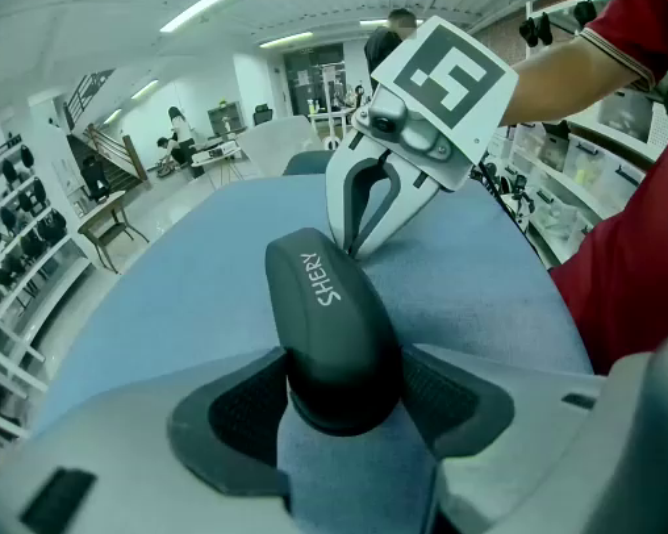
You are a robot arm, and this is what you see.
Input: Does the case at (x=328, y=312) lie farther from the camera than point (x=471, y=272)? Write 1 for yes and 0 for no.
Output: 0
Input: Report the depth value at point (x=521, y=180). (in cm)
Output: approx. 95.1 cm
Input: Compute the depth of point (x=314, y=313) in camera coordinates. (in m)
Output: approx. 0.112 m
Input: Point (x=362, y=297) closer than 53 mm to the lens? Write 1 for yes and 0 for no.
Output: 0
